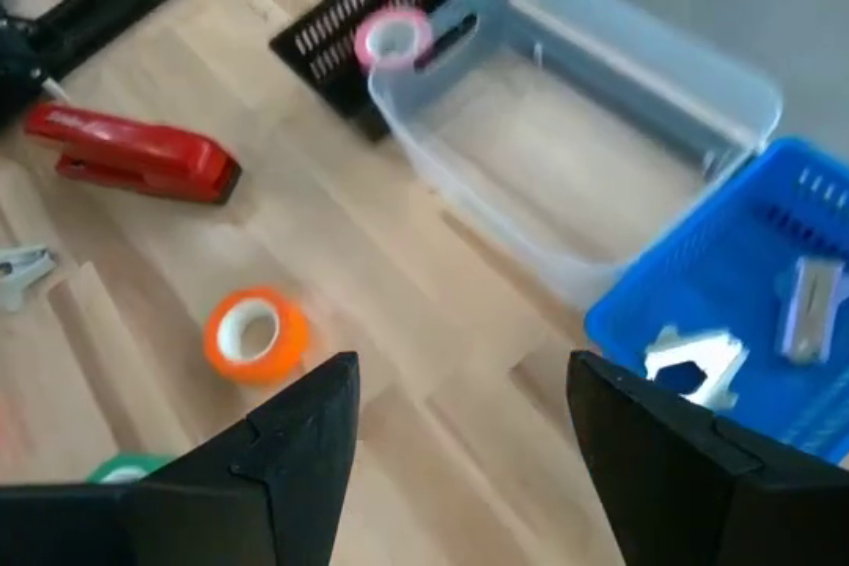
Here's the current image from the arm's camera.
the way the blue bin located at column 799, row 206 has to move sideways to be horizontally centred in the shot: left.
Relative to the blue bin located at column 799, row 206, the pink tape roll located at column 393, row 32 is, in the camera's directions, 232mm left, 157mm up and 121mm forward.
